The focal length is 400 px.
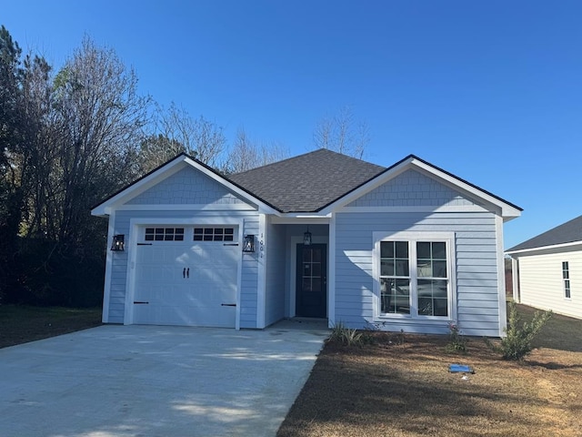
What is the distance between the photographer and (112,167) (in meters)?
14.9

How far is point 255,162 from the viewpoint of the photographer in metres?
27.8

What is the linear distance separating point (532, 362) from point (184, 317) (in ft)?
23.7

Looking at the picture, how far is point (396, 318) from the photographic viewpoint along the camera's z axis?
8898 millimetres

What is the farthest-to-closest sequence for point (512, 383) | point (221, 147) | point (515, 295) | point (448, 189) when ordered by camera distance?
point (221, 147) → point (515, 295) → point (448, 189) → point (512, 383)

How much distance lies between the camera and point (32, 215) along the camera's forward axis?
45.7 feet

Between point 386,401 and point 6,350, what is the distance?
6308 mm

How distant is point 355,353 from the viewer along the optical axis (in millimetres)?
6879

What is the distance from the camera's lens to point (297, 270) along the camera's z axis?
11258mm

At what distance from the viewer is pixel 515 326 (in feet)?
21.7

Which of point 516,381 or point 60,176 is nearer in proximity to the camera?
point 516,381

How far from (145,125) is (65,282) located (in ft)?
23.2

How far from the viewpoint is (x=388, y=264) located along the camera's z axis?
29.8ft

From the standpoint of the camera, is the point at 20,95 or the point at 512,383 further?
the point at 20,95

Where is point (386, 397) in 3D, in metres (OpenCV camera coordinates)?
(1.10, 2.07, 4.59)

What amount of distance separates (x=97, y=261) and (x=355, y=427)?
12.5 meters

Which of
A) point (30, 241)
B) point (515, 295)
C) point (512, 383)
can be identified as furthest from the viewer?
point (515, 295)

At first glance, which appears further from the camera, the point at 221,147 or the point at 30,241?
the point at 221,147

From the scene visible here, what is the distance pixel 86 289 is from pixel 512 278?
21.5 meters

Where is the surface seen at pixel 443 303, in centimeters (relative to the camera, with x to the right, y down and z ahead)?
(339, 189, 880)

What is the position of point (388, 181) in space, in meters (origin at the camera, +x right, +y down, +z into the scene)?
(2.31, -0.87, 9.36)

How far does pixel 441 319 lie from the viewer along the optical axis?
8719 mm

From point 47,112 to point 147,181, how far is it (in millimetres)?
6850
